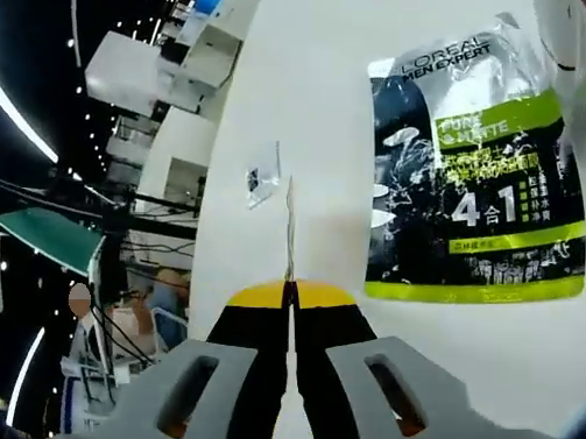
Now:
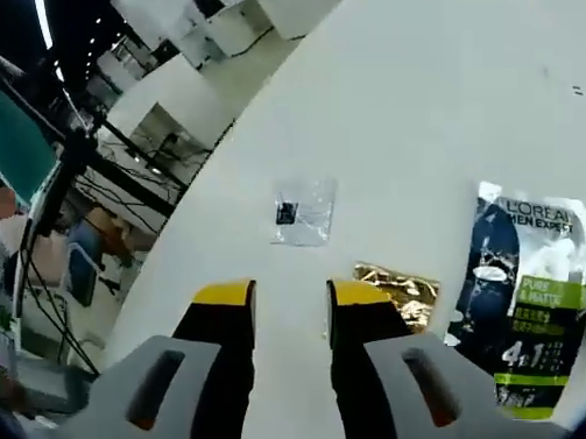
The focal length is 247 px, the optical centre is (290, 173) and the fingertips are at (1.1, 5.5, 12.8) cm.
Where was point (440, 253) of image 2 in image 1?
[353, 145]
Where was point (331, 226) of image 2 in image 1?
[280, 171]
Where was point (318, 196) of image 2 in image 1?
[268, 155]
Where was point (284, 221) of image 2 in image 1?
[253, 187]
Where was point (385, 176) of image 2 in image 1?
[303, 112]
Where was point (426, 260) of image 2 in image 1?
[343, 158]
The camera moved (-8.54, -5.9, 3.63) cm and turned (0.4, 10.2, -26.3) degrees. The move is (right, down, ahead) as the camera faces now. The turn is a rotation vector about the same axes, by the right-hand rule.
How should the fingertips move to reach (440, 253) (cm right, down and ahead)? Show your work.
In image 1: (353, 145)
Lens distortion: too large to triangulate
Depth ≈ 14.3 cm
Right of the camera ≈ 10.5 cm
Down from the camera ≈ 5.6 cm
Offset = (right, down, depth) - fingertips = (10.5, 5.6, 14.3) - (1.1, 5.5, 12.8) = (9.4, 0.1, 1.5) cm
Between the fingers? no
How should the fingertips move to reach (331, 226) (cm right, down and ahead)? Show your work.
In image 1: (280, 171)
Lens distortion: small
Without the rotation = (280, 171) rotated by (-0.4, -10.2, 26.3) degrees = (238, 158)
Disparity in x = 238 - 331 = -93 px
Pixels from centre = 238 - 290 = -52 px
Depth = (focal length * move right - pixels from centre * move ahead) / disparity = (247 * (-8.54) - (-52) * 3.63) / (-93) = (-2109.38 - (-188.76)) / (-93) = -1920.62 / (-93) = 20.7 cm
Right of the camera ≈ 3.5 cm
Down from the camera ≈ 4.6 cm
Offset = (right, down, depth) - fingertips = (3.5, 4.6, 20.7) - (1.1, 5.5, 12.8) = (2.4, -0.9, 7.9) cm
Between the fingers? no
